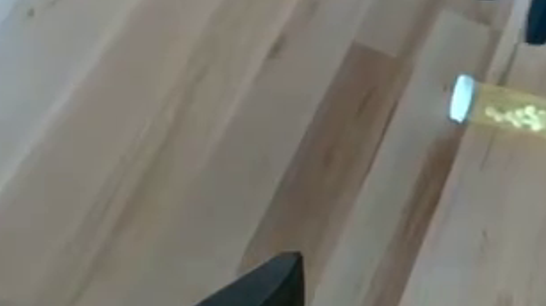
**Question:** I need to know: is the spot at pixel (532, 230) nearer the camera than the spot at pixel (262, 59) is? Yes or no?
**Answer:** yes

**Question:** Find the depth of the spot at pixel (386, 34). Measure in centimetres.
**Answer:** From the viewpoint of this photo, the spot at pixel (386, 34) is 37.1 centimetres away.

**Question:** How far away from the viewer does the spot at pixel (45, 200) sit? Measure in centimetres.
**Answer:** The spot at pixel (45, 200) appears at a camera distance of 34.1 centimetres.

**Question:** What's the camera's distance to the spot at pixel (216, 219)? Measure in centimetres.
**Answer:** The spot at pixel (216, 219) sits 32.9 centimetres from the camera.

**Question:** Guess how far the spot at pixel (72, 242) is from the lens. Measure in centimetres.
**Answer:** The spot at pixel (72, 242) appears at a camera distance of 33.0 centimetres.

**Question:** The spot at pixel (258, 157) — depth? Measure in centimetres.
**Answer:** In camera coordinates, the spot at pixel (258, 157) has a depth of 34.2 centimetres.

